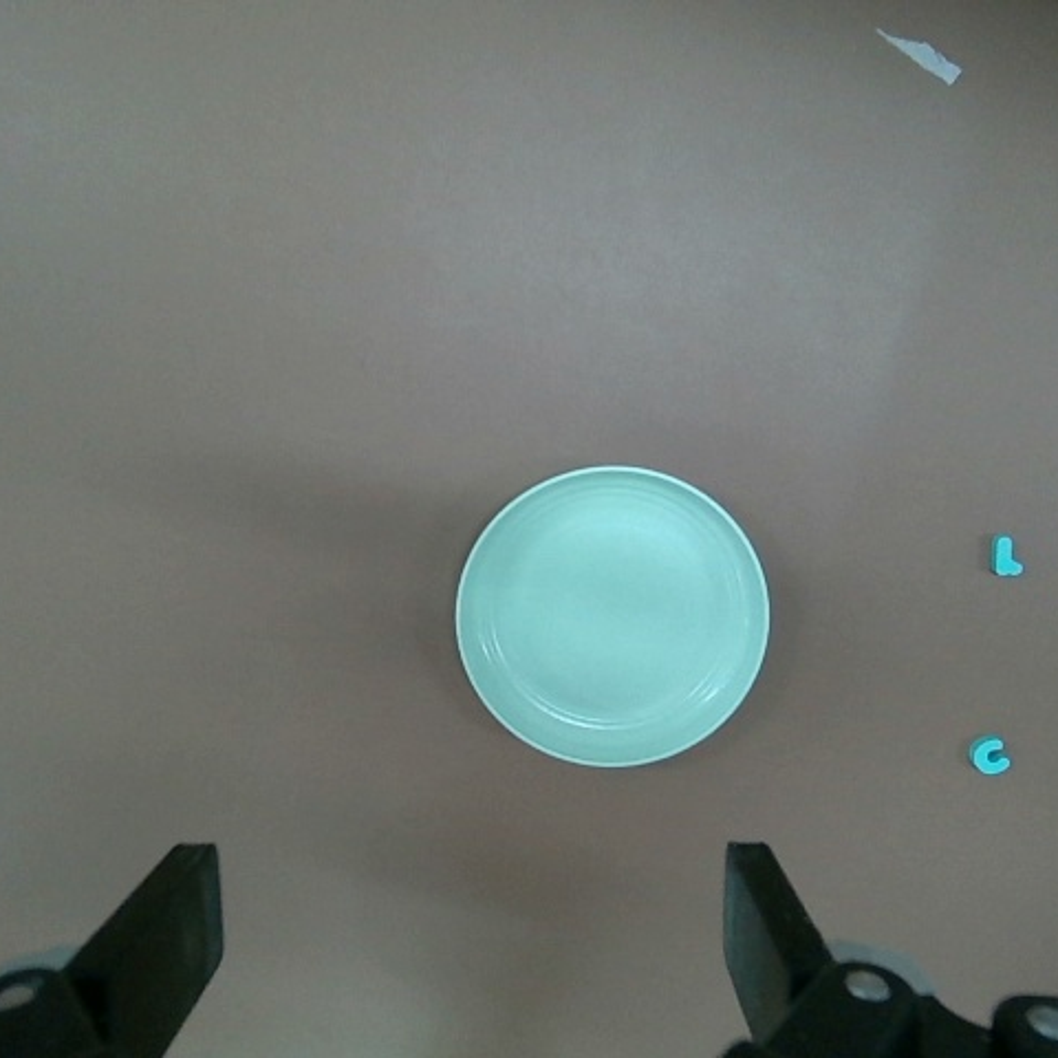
(1) Would moving the blue plus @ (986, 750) left or right bring it to the horizontal centre of the image?
Solution: left
(2) which way does the blue plus need to move to get to the green plate @ (613, 589)? left or right?
Solution: left
(3) Against the green plate @ (613, 589), is the blue plus down or up in the picture?
Solution: down
(4) Is the green plate @ (613, 589) narrow enough to fit between the fingers when they open to 10 centimetres?
Solution: no
